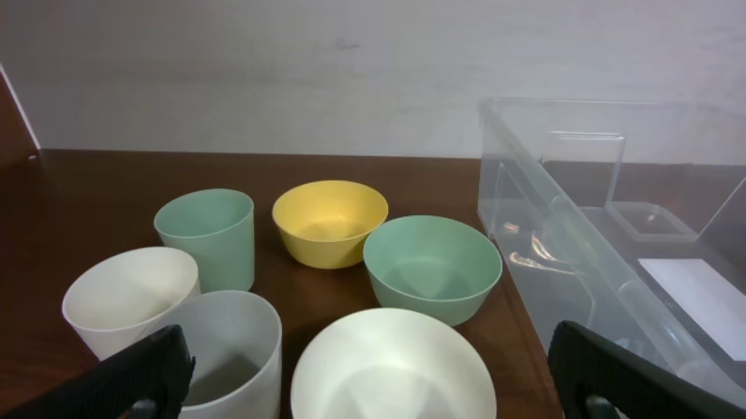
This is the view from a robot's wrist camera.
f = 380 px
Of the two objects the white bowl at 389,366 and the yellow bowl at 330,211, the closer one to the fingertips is the white bowl.
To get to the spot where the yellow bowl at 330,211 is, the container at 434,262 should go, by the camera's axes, 113 millimetres to the left, 52 millimetres up and 59 millimetres forward.
